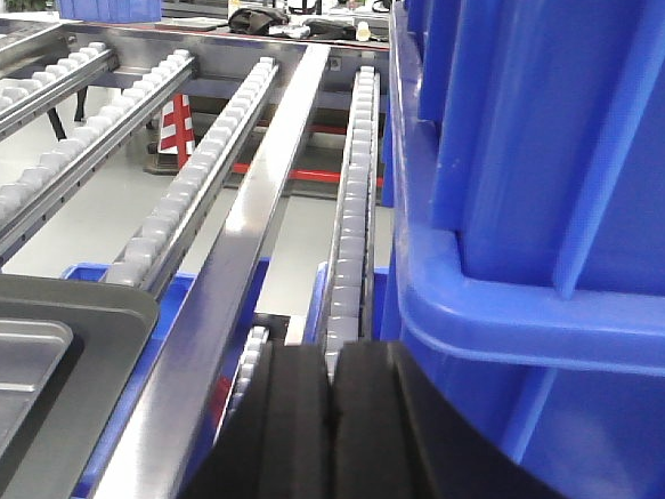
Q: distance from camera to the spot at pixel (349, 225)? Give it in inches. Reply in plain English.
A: Maybe 21.9 in.
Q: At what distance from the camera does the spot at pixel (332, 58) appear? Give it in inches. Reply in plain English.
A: 36.9 in.
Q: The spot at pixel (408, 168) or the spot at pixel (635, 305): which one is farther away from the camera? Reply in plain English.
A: I'd go with the spot at pixel (408, 168).
